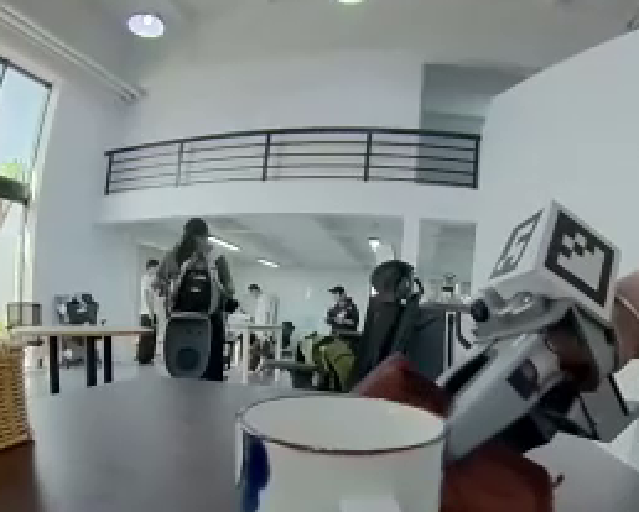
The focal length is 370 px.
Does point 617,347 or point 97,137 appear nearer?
point 617,347

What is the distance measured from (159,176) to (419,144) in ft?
13.131

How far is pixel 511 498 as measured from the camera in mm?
167

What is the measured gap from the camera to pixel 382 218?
5.366m

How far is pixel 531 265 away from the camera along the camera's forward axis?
20.1 cm

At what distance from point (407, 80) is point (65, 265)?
18.541ft

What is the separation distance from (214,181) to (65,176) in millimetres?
2288

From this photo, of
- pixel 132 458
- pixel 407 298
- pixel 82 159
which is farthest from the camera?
pixel 82 159

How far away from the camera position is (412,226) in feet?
17.001

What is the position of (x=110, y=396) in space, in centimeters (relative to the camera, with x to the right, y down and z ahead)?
(-34.3, 20.4, 54.4)

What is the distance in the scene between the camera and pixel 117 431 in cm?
37.8

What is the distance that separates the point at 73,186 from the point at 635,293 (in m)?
6.845

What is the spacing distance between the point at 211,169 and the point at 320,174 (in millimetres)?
1706

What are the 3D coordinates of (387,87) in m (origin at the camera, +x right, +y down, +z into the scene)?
(0.912, -2.476, 5.491)

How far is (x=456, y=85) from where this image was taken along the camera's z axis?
5273 mm

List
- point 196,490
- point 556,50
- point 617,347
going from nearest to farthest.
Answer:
point 617,347
point 196,490
point 556,50

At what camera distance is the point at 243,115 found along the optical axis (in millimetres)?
5932

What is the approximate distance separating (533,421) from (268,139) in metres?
5.921

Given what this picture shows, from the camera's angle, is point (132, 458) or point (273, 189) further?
point (273, 189)

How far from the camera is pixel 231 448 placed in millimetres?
345

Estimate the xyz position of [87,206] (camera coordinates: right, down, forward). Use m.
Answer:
(-3.679, -0.951, 5.890)

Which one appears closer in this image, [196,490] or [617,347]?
[617,347]

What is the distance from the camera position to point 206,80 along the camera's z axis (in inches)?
241.66
